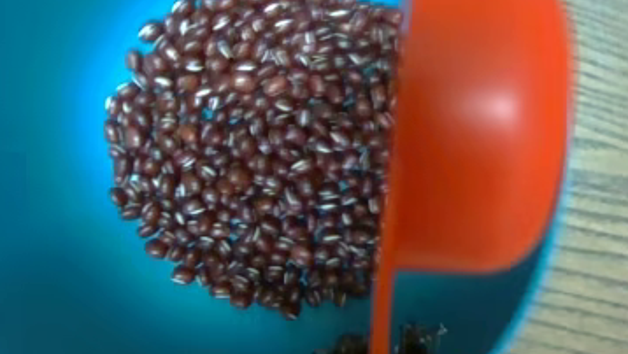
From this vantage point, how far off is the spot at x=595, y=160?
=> 22.8 cm
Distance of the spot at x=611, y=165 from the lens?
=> 22.7 cm
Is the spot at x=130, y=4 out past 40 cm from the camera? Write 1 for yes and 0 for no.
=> 0
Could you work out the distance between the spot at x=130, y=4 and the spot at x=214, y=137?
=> 5.0 cm
